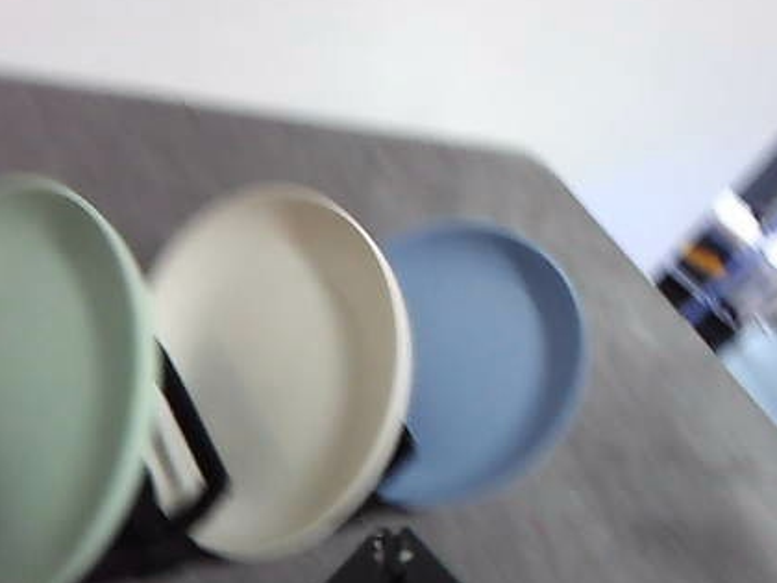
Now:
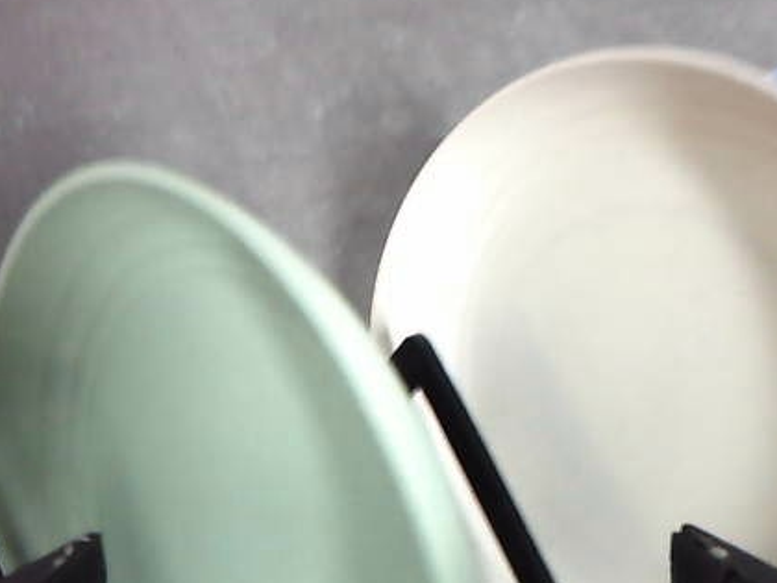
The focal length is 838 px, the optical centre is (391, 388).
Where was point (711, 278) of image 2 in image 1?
[306, 299]
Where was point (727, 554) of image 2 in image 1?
on the gripper
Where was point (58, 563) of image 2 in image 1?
on the gripper
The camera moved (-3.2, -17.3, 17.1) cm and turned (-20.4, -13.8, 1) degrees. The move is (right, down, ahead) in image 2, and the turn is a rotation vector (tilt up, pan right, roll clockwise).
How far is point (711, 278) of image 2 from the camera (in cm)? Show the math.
In image 1: (306, 299)
Lens distortion: small
Corrected for the turn = (306, 299) rotated by (20.4, 13.8, -1) degrees = (508, -32)
Disparity in y = -32 - 278 = -310 px
Pixels from centre = -32 - 388 = -420 px
Depth = (focal length × move down - pixels from centre × move ahead) / disparity = (838 × (-17.3) - (-420) × 17.1) / (-310) = (-14497.4 - (-7182)) / (-310) = -7315.4 / (-310) = 23.6 cm
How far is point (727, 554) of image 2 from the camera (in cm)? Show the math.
In image 1: it moves with the camera, so can't triangulate
Estimated depth ≈ 12.0 cm
